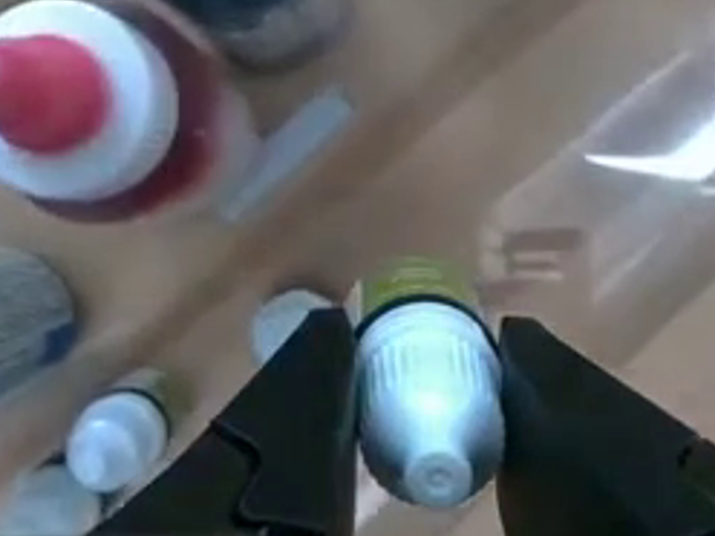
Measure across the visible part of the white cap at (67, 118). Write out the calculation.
Actual size: about 2.6 cm
Edge pixels: (67, 1), (67, 200)
Size in pixels = 200 - 1 = 199 px
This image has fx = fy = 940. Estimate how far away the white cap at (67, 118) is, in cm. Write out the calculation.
Depth = focal length * actual size / size in pixels = 940 * 2.6 / 199 = 12.3 cm
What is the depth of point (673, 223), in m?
0.222
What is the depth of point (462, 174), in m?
0.222
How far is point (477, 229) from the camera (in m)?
0.222
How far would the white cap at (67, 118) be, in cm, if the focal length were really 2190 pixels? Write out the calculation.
Depth = focal length * actual size / size in pixels = 2190 * 2.6 / 199 = 28.6 cm
